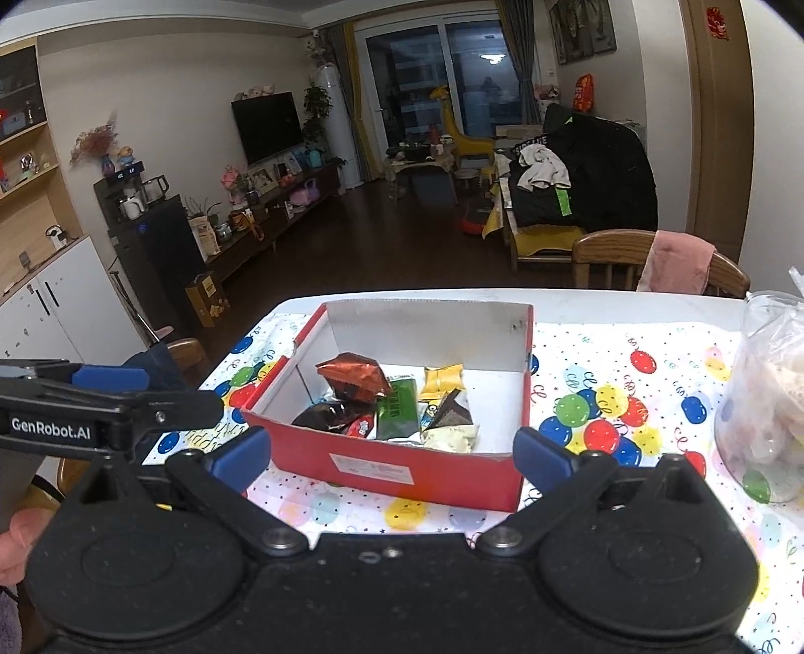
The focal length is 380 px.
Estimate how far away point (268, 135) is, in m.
3.404
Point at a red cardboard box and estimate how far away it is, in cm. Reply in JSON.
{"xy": [411, 337], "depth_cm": 50.7}
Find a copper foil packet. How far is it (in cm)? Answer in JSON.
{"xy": [353, 376], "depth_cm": 40.9}
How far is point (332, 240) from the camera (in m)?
3.139
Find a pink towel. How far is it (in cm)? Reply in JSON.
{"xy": [677, 266], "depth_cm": 65.2}
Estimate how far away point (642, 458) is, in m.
0.333
